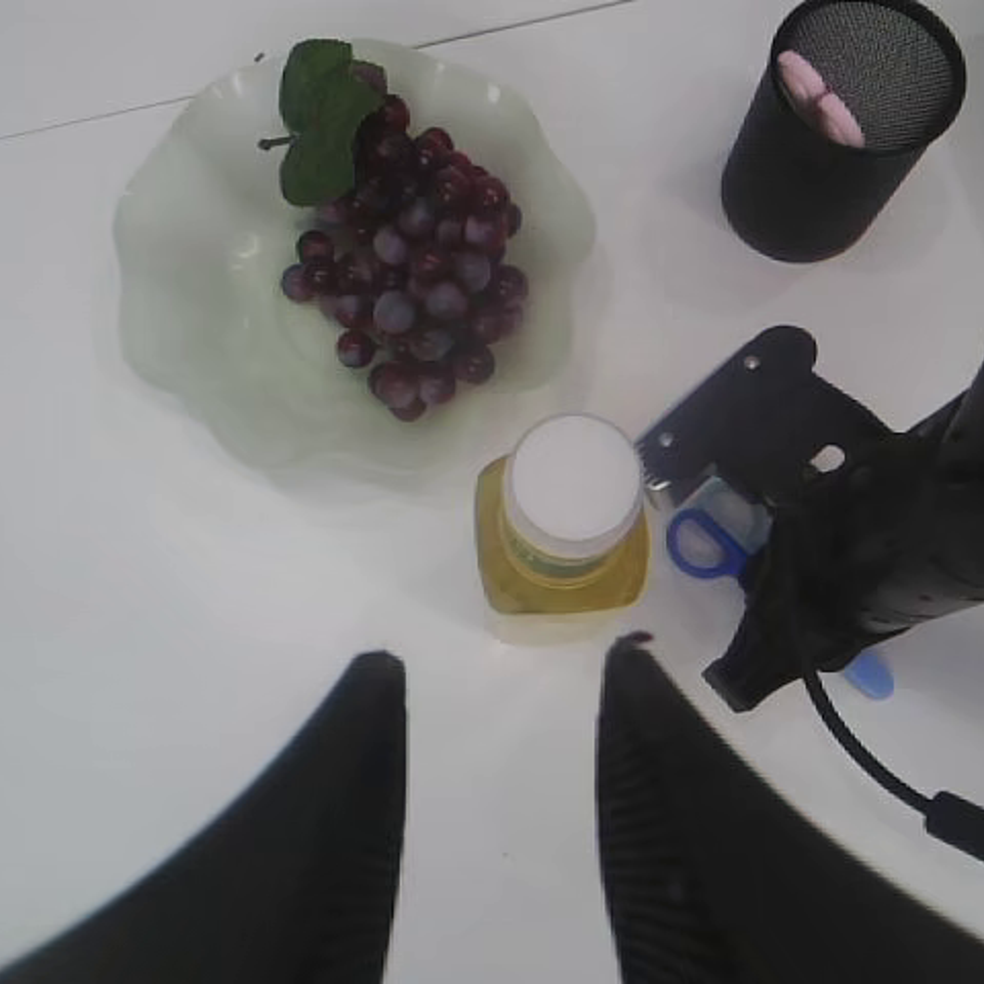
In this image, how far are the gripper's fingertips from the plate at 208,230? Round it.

Distance is 43 centimetres.

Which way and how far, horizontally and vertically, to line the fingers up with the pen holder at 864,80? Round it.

It needs 16 centimetres to the right and 7 centimetres up.

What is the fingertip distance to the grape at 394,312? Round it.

Looks like 33 centimetres.

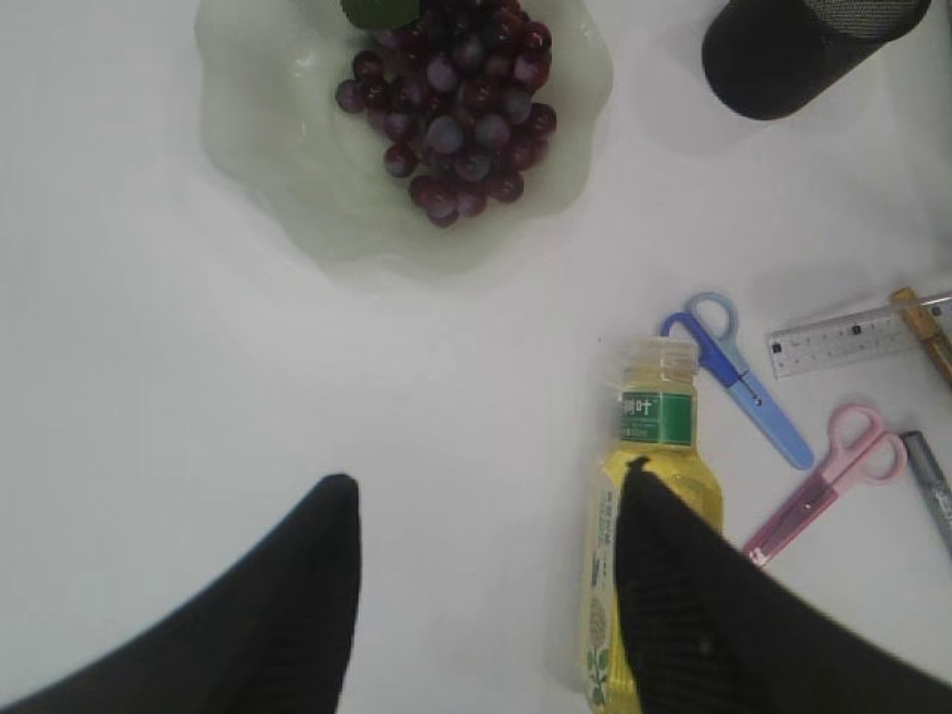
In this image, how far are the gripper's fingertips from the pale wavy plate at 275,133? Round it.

Distance is 35 centimetres.

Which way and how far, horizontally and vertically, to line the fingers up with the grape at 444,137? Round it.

It needs 2 centimetres to the left and 3 centimetres up.

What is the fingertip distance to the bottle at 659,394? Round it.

Looks like 29 centimetres.

